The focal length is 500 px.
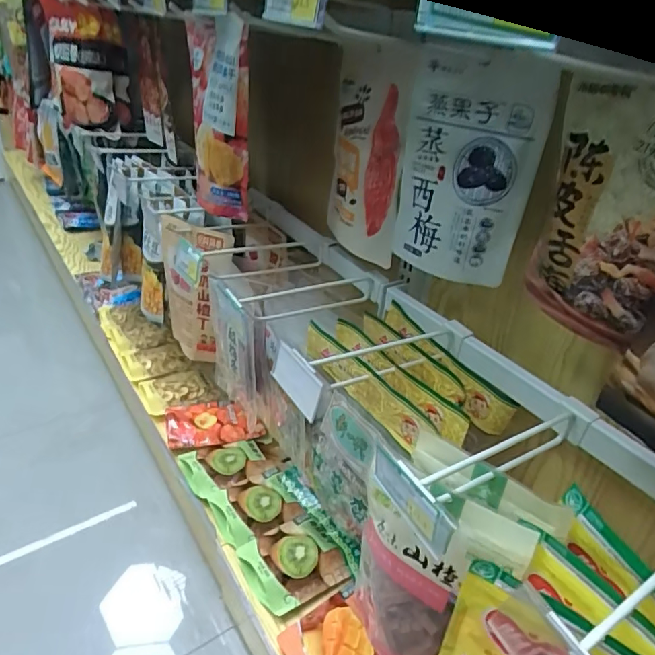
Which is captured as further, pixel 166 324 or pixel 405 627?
pixel 166 324

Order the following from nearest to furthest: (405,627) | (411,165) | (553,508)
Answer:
1. (553,508)
2. (405,627)
3. (411,165)

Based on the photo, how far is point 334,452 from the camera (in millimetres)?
584

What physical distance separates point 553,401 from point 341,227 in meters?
0.33

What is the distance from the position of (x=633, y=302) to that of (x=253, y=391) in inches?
20.31

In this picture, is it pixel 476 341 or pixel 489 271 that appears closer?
pixel 489 271

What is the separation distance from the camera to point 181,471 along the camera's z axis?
0.81 meters

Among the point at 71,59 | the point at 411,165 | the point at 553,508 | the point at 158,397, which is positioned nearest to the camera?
the point at 553,508

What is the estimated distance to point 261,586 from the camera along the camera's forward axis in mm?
646

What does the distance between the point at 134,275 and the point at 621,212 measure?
3.075 ft

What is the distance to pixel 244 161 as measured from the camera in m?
0.59

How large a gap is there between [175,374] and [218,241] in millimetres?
366

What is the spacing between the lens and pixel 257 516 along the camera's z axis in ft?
2.38

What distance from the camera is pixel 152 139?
3.467 feet

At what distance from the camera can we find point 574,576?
359 mm

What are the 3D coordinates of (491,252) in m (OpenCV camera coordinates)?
(0.162, -0.074, 0.495)

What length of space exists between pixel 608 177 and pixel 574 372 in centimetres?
23.3

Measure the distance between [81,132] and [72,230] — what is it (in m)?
0.53

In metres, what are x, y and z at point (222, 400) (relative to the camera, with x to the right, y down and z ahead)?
(-0.199, 0.139, 0.955)

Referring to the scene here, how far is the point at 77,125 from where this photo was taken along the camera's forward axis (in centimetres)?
114.2

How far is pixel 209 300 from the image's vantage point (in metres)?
0.82

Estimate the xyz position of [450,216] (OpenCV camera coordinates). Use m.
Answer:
(0.120, -0.107, 0.486)

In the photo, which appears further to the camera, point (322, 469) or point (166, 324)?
point (166, 324)
